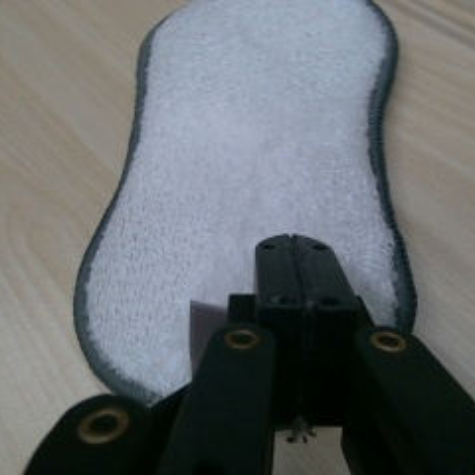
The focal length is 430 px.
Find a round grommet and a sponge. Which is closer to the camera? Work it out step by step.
Round grommet: at (105, 422), depth ~ 5.7 cm
Sponge: at (254, 165), depth ~ 15.0 cm
Depths: 5.7 < 15.0
Answer: round grommet
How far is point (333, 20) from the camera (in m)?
0.175
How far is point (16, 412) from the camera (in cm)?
12.7
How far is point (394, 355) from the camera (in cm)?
6.5
